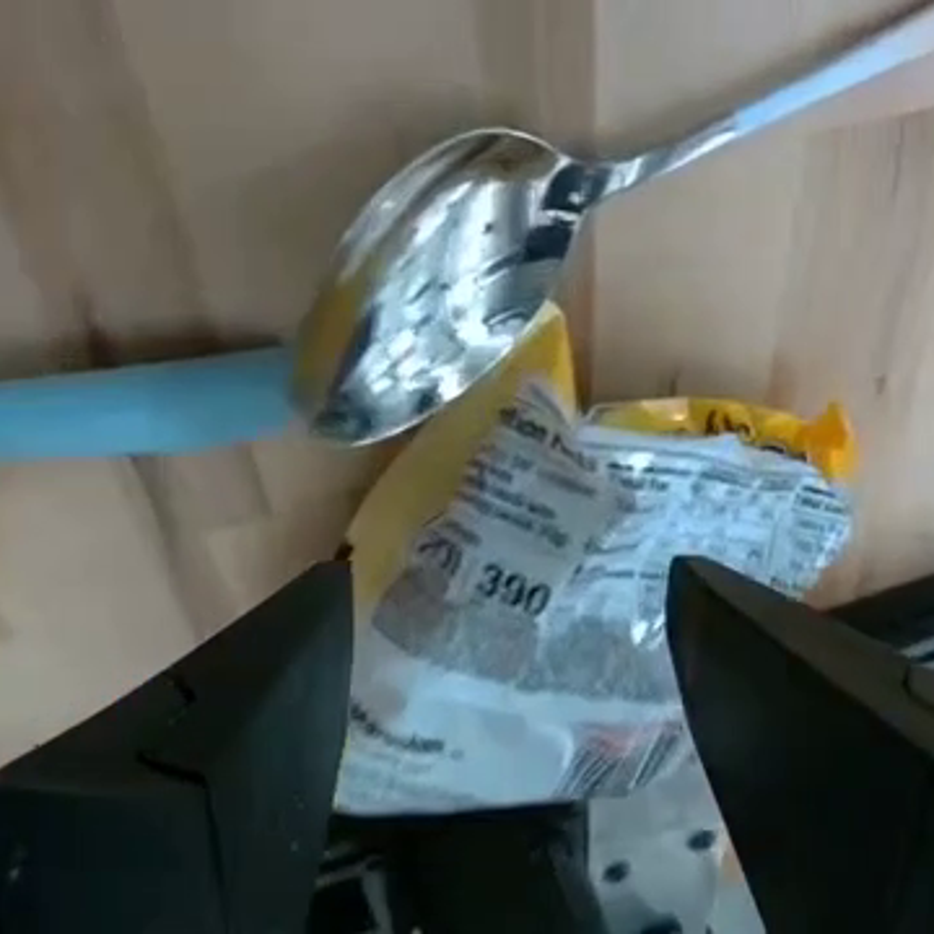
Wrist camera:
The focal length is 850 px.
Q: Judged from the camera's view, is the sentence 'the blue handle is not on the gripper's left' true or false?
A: False.
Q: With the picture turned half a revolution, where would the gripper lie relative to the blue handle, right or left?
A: Left.
